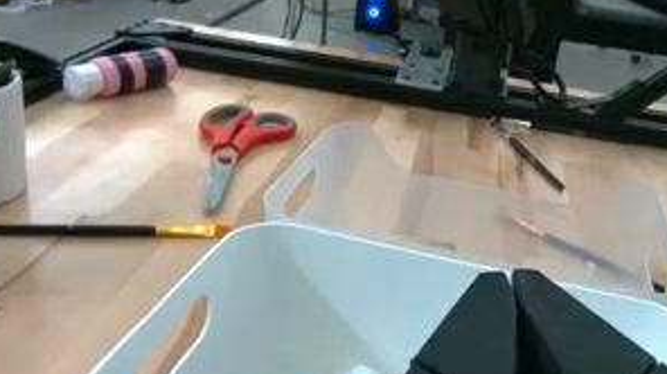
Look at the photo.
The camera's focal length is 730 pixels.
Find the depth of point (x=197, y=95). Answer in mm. Depth: 710 mm.
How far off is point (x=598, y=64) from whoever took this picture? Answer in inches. Approximately 43.6 in.
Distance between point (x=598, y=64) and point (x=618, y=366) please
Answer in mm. I'd say 1127 mm.
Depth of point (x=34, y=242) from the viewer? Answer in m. Roughly 0.449 m from the viewpoint.
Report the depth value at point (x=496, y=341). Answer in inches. Estimated at 3.1 in.
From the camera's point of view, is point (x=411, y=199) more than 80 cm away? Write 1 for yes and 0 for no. 0
